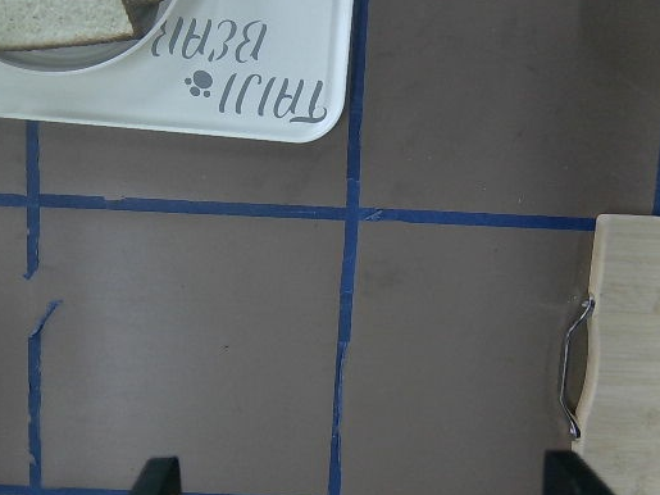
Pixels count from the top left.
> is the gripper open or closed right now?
it's open
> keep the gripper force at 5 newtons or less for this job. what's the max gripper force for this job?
the max gripper force is 5 newtons.
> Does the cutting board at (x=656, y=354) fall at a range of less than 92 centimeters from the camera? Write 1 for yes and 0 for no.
1
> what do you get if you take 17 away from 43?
26
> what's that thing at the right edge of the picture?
it's a light wooden board with a metal handle on its side.
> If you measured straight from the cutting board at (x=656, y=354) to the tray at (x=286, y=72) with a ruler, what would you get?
It's about 35.4 centimeters.
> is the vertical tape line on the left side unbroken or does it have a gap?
it has a gap, with the torn ends curling a bit.
